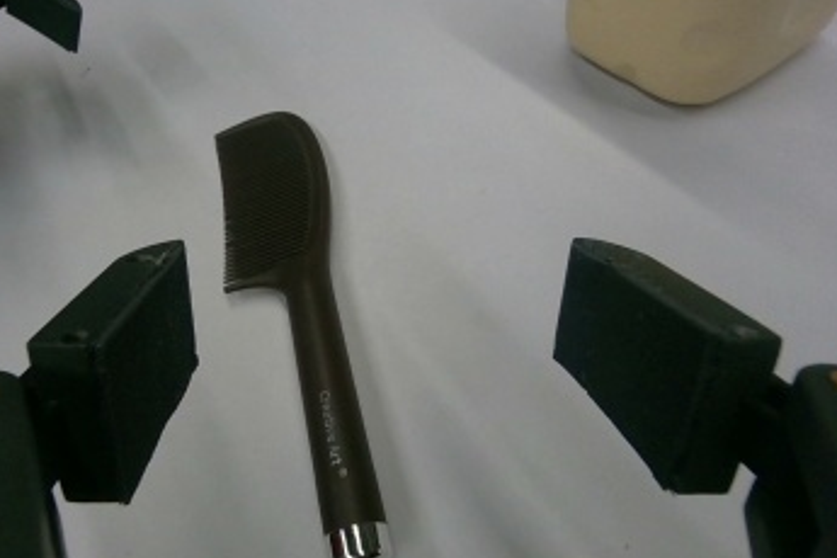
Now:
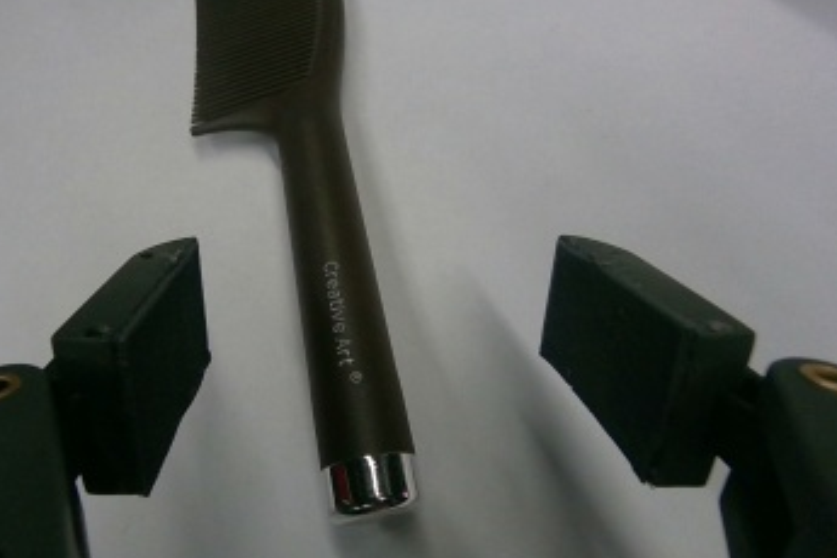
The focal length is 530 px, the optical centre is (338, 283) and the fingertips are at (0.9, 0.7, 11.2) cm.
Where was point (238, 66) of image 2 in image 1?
[256, 238]
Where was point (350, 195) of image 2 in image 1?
[338, 338]
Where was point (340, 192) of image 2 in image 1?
[330, 338]
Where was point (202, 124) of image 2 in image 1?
[231, 284]
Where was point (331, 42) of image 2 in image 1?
[321, 215]
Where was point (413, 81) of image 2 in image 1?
[383, 239]
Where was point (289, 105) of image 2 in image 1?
[293, 268]
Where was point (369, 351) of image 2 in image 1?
[352, 453]
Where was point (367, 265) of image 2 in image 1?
[351, 392]
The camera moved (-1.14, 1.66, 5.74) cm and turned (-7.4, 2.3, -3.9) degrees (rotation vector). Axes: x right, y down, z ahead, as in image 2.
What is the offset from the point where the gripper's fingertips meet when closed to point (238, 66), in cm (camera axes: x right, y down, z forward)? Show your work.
In image 1: (256, 238)
Lens distortion: small
With the camera's turn undone = (256, 238) rotated by (7.4, -2.3, 3.9) degrees = (238, 161)
Shift in y = 161 - 66 = 95 px
Pixels from centre = 161 - 283 = -122 px
Depth = (focal length * move down - pixels from centre * move ahead) / shift = (530 * 1.66 - (-122) * 5.74) / 95 = (879.8 - (-700.28)) / 95 = 1580.08 / 95 = 16.6 cm
Right of the camera = (x - centre x) * depth / focal length = (238 - 338) * 16.6 / 530 = -3.1 cm
Down from the camera = (y - centre y) * depth / focal length = (66 - 283) * 16.6 / 530 = -6.8 cm
Offset = (right, down, depth) - fingertips = (-3.1, -6.8, 16.6) - (0.9, 0.7, 11.2) = (-4.0, -7.5, 5.4) cm
Would the fingertips close on that exact spot? no
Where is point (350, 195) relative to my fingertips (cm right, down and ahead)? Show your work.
In image 1: (338, 338)
Lens distortion: small
With the camera's turn undone = (338, 338) rotated by (7.4, -2.3, 3.9) degrees = (315, 269)
Shift in y = 269 - 195 = 74 px
Pixels from centre = 269 - 283 = -14 px
Depth = (focal length * move down - pixels from centre * move ahead) / shift = (530 * 1.66 - (-14) * 5.74) / 74 = (879.8 - (-80.36)) / 74 = 960.16 / 74 = 13.0 cm
Right of the camera = (x - centre x) * depth / focal length = (350 - 338) * 13.0 / 530 = 0.3 cm
Down from the camera = (y - centre y) * depth / focal length = (195 - 283) * 13.0 / 530 = -2.2 cm
Offset = (right, down, depth) - fingertips = (0.3, -2.2, 13.0) - (0.9, 0.7, 11.2) = (-0.6, -2.9, 1.8) cm
Would the fingertips close on that exact spot? no
